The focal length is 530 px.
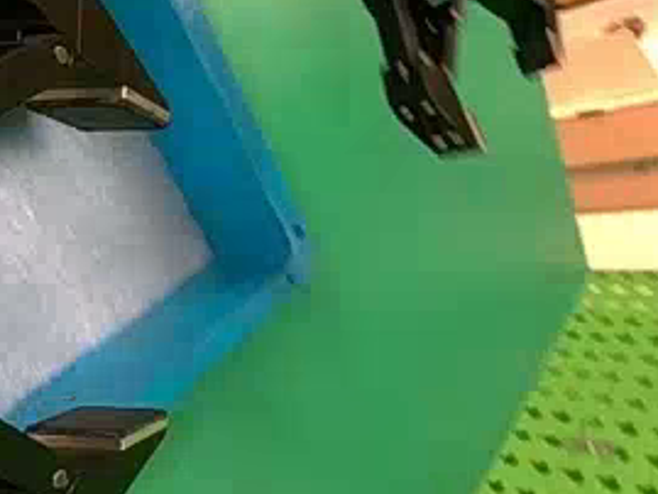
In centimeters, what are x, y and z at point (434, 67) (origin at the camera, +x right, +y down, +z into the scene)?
(4.8, -8.1, 23.7)

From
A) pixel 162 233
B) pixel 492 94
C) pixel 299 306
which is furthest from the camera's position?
pixel 492 94

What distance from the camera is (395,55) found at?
0.241 meters

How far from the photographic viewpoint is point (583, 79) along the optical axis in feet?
7.166

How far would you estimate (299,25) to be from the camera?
52.8cm

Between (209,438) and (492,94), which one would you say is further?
(492,94)

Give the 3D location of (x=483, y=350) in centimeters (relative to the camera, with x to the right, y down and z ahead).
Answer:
(22.7, 15.3, 75.2)

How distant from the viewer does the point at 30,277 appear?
35.3 cm

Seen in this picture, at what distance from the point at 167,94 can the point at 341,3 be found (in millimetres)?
275

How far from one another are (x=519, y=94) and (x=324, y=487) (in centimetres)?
69.0

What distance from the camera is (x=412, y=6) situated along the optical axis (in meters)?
0.253

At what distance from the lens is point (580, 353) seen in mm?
874

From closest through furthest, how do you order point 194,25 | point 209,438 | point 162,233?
point 194,25, point 162,233, point 209,438

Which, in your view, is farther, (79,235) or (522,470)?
(522,470)

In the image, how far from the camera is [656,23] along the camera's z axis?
7.035 feet

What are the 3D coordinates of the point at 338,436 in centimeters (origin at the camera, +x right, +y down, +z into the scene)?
(1.1, 19.8, 54.7)

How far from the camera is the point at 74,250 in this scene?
0.372m

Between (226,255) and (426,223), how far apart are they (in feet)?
1.011

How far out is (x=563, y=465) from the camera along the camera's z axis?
0.700 meters

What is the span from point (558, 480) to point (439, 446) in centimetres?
18.6

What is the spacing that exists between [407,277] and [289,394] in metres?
0.212

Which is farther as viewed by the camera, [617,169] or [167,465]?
[617,169]

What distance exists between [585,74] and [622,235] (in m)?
0.947
